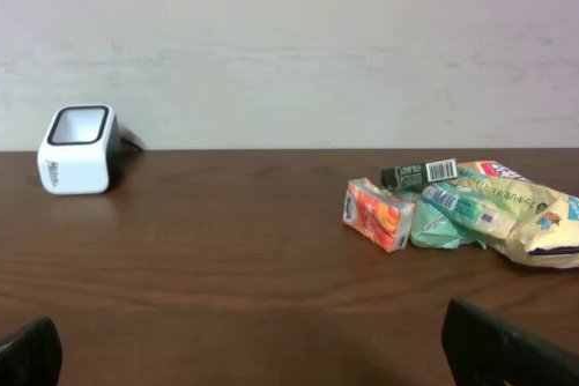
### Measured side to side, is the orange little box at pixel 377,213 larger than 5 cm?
Yes

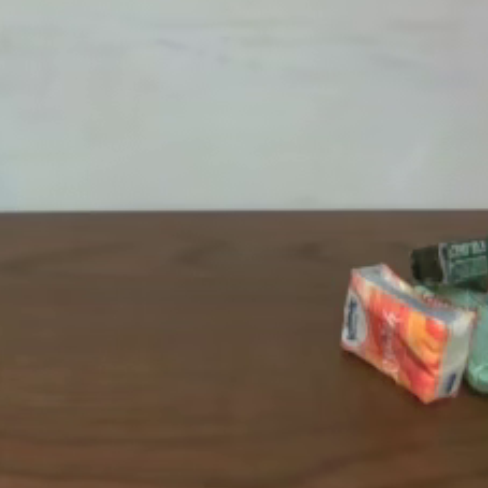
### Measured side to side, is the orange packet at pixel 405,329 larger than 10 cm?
No

